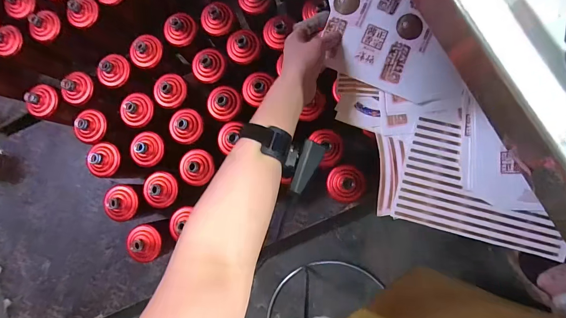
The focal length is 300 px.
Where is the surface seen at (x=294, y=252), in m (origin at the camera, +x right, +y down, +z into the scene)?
(0.035, 0.285, 0.899)

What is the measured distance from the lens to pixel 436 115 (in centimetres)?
43.1

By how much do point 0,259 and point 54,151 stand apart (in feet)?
1.111

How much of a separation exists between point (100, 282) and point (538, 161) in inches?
39.21

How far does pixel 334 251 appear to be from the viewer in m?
0.885

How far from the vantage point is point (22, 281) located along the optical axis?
2.773ft

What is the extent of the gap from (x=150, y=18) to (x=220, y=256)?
785 mm

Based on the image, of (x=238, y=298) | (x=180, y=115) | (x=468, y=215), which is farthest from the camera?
(x=180, y=115)

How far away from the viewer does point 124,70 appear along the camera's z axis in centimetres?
71.1

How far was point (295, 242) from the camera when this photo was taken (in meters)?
0.899

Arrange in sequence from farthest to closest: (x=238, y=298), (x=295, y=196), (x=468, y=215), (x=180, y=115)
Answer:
(x=295, y=196)
(x=180, y=115)
(x=468, y=215)
(x=238, y=298)

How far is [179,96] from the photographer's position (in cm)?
68.0

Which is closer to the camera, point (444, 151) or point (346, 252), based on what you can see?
point (444, 151)

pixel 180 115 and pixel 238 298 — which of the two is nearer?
pixel 238 298

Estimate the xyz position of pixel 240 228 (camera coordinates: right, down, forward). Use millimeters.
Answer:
(-39, 65, 273)

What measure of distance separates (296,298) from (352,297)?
0.158m

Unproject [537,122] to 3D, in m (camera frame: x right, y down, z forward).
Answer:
(0.165, -0.024, 0.191)

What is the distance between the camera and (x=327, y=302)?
83.0 centimetres

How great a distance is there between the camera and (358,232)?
0.874 meters

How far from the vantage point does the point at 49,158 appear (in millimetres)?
904

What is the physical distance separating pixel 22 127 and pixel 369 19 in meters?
1.045

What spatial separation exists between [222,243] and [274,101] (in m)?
0.174

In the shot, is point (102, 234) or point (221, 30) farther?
point (102, 234)
